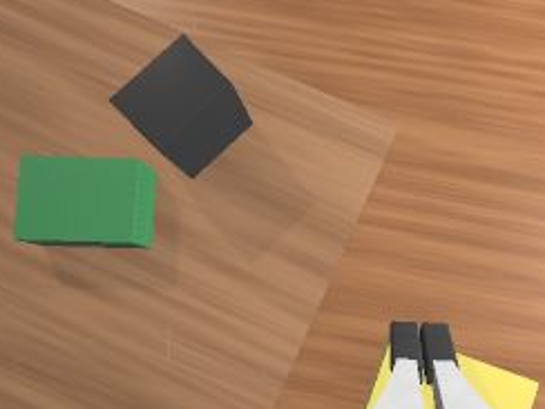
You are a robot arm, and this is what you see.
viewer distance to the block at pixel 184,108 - 19.1 cm.
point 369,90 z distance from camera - 22.2 cm.
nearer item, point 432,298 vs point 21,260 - Point 432,298.
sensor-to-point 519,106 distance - 20.9 cm.
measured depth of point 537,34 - 21.5 cm.
